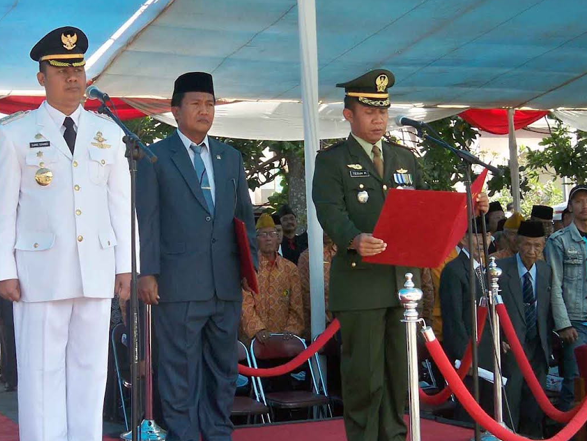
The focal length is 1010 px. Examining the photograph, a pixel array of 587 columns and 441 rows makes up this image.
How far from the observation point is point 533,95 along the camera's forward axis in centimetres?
1184

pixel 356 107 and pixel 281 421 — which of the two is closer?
pixel 356 107

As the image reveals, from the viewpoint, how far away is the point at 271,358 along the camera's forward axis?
22.7ft

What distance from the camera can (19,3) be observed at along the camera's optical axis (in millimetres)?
7774

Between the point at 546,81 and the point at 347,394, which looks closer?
the point at 347,394

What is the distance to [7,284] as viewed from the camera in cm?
420

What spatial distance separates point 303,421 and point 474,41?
463 cm

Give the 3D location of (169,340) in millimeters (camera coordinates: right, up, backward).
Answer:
(-589, -571, -4809)

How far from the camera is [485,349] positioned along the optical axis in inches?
245

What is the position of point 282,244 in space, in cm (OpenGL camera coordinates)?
(-11, -24, -993)

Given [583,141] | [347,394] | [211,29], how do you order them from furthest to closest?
1. [583,141]
2. [211,29]
3. [347,394]

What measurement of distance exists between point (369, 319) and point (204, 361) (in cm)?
86

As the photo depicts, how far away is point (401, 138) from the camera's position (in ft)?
44.7

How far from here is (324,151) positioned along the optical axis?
16.0ft

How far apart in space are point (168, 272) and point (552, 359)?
13.3ft

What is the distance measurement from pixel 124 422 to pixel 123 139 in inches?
115

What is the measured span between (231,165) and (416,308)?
151 cm

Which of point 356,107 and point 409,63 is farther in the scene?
point 409,63

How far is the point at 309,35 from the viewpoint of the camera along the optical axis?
639 centimetres

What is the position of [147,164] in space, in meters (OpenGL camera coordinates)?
(-0.69, 0.26, -4.78)

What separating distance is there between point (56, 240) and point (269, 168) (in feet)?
34.8

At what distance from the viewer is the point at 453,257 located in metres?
6.79

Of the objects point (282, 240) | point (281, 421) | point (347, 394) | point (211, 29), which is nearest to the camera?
point (347, 394)
